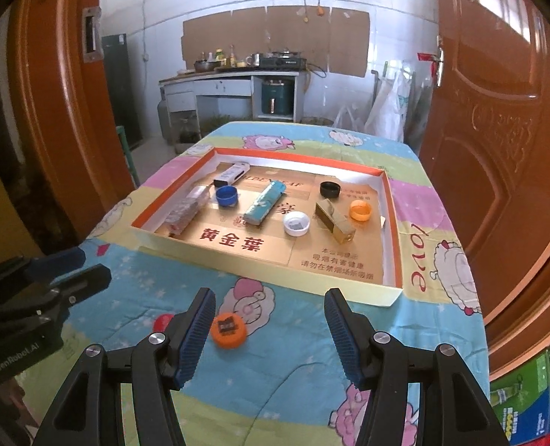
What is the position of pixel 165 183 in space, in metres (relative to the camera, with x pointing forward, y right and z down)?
(0.367, -0.189, -0.071)

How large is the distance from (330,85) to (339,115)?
0.80m

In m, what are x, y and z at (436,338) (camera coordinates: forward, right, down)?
(0.163, 0.158, 0.110)

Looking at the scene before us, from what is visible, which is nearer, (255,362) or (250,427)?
(250,427)

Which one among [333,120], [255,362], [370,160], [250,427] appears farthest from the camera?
[333,120]

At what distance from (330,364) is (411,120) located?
1.72 m

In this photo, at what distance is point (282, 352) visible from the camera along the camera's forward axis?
168 mm

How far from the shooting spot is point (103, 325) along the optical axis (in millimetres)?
171

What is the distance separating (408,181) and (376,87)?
179.0 centimetres

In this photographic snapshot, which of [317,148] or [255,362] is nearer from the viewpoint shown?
[255,362]

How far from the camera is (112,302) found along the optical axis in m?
0.19

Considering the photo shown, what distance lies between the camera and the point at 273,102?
5.384 ft

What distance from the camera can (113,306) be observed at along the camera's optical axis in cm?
18.9

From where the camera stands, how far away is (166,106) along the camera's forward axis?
5.725 feet

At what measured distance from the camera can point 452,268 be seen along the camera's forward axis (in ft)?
0.75

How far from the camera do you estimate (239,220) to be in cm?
28.8

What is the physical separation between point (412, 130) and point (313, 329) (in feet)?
5.45

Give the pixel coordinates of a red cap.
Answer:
(162, 321)
